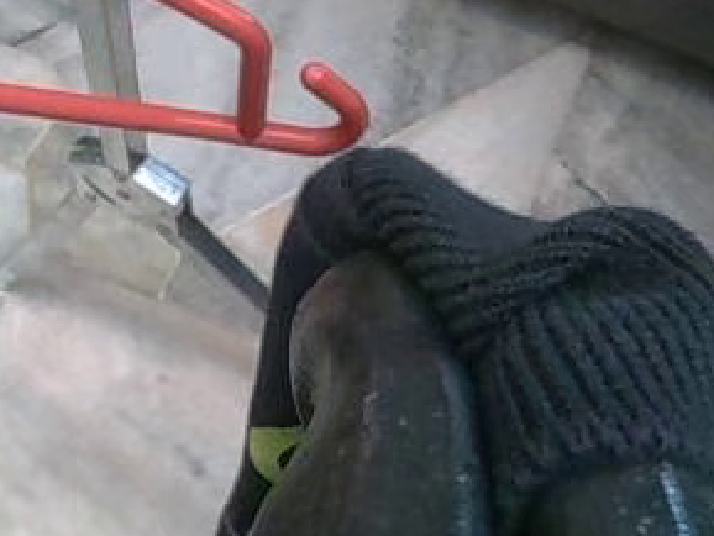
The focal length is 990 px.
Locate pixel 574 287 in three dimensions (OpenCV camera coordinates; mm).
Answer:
(17, 2, 78)

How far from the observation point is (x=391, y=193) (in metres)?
0.097

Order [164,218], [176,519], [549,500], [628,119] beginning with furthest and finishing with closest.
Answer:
[628,119]
[176,519]
[164,218]
[549,500]

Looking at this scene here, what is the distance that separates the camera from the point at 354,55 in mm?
1083

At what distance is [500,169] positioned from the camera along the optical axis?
101.9cm

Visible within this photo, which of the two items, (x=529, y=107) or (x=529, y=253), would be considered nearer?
(x=529, y=253)

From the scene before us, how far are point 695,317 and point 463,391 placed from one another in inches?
0.78

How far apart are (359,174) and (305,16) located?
1041 mm

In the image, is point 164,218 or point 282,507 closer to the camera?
point 282,507

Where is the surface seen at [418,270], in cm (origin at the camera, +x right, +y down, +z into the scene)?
(0.6, 0.0, 8.6)

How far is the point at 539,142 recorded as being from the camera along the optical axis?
103.5 centimetres

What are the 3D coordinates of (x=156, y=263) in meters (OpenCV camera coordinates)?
(-0.190, -0.005, 0.961)

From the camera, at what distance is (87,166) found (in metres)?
0.645

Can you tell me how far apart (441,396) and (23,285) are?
93.4 cm

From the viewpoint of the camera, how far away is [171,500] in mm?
858

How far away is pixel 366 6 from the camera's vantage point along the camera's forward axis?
1.117m

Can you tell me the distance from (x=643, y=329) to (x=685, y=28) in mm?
970

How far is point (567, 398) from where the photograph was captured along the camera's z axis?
0.069 metres

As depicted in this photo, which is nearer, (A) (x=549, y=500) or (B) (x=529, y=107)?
(A) (x=549, y=500)

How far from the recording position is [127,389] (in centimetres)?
90.3

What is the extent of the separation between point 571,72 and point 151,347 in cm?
53.6

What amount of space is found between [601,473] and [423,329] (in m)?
0.020

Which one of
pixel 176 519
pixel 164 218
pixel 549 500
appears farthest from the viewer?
pixel 176 519
